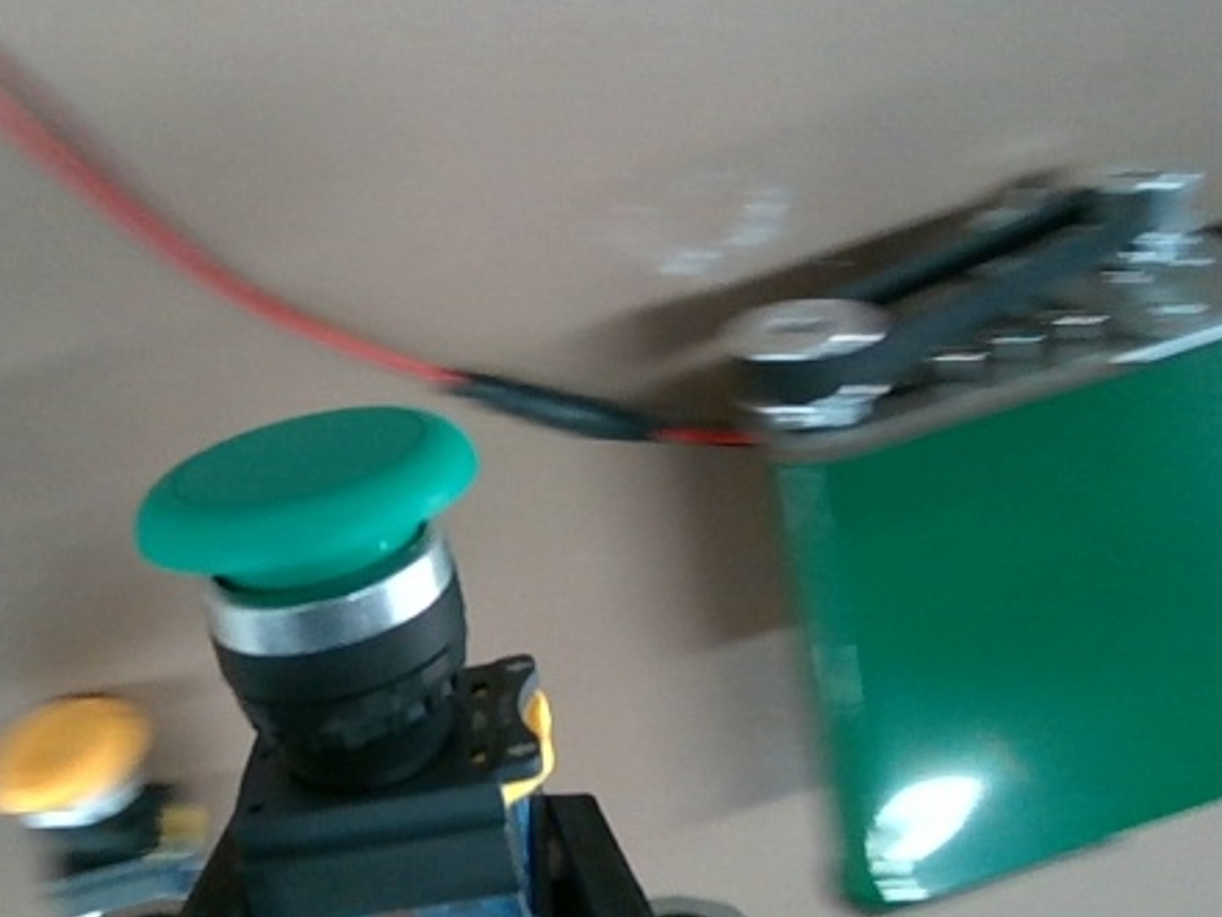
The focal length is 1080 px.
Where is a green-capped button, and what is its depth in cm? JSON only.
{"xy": [303, 500], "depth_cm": 12.0}
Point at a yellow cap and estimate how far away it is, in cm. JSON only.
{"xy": [62, 768], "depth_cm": 28.1}
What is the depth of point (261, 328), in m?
0.268
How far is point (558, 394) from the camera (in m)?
0.289
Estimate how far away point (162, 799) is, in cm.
31.2
